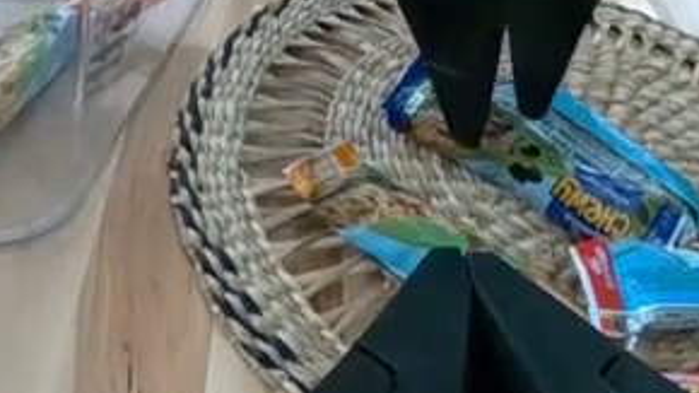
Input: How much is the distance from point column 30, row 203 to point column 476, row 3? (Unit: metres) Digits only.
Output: 0.170
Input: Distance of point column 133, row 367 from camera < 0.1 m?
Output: no
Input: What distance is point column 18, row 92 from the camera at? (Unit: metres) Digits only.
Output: 0.254
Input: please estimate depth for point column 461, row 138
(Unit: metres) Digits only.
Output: 0.291
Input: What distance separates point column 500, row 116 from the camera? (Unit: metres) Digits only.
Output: 0.307
